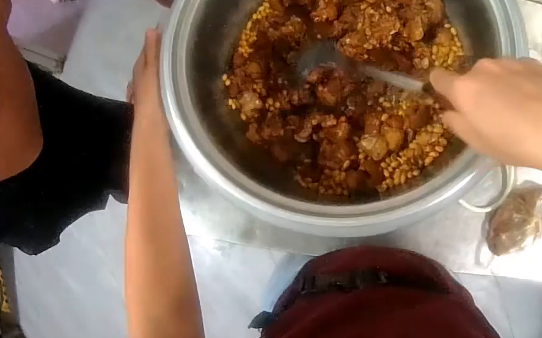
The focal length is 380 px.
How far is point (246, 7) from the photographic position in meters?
0.48

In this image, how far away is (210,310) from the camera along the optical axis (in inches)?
49.83

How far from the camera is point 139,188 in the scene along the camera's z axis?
1.202 feet

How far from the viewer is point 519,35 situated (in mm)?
292

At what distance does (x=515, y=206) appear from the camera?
48.9 centimetres

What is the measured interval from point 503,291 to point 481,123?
136.0 cm

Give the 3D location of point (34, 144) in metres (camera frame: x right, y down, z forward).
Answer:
(-0.298, -0.031, 0.401)

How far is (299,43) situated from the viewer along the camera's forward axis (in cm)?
47.6

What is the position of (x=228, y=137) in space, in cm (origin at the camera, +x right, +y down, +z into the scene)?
(-5.4, -4.1, 48.0)

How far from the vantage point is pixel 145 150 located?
0.38 meters

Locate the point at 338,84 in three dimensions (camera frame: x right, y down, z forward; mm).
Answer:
(84, -107, 463)

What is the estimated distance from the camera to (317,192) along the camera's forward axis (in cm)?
45.0

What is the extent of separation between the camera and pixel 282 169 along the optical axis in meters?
0.48
